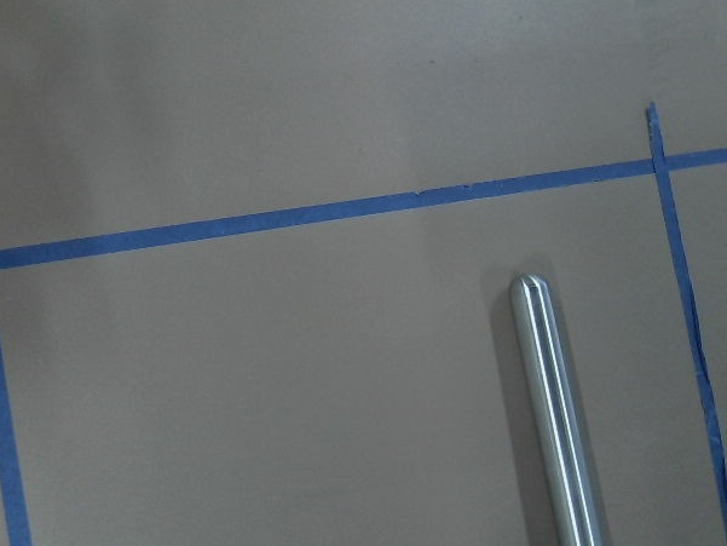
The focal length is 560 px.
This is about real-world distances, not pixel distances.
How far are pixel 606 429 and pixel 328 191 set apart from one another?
8.76 inches

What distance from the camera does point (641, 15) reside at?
0.373m

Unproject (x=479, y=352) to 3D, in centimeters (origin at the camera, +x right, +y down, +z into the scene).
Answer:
(6.9, 4.7, 33.2)

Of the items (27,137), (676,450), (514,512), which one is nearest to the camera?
(27,137)

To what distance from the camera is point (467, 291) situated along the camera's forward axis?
1.097ft

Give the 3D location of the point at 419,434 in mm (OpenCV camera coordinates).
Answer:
(32, 92, 322)

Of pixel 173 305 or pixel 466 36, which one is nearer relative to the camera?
pixel 173 305

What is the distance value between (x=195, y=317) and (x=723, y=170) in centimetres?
35.3

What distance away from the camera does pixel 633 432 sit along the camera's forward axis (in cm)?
34.7

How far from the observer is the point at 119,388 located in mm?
294

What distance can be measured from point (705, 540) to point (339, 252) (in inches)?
11.58

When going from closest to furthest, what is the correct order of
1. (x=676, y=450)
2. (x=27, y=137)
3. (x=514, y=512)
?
(x=27, y=137), (x=514, y=512), (x=676, y=450)

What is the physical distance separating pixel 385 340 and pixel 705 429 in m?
0.219

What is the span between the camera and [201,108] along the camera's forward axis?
31.3 cm

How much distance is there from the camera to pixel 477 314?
1.097ft

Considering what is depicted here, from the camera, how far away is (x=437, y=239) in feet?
1.094

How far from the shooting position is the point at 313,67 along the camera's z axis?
32.8 cm

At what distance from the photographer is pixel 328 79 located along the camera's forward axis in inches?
12.94

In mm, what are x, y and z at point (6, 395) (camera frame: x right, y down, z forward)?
(-179, 61, 284)

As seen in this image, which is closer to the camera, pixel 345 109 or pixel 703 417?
pixel 345 109

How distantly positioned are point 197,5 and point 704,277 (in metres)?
0.355

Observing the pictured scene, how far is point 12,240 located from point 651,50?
40.2cm
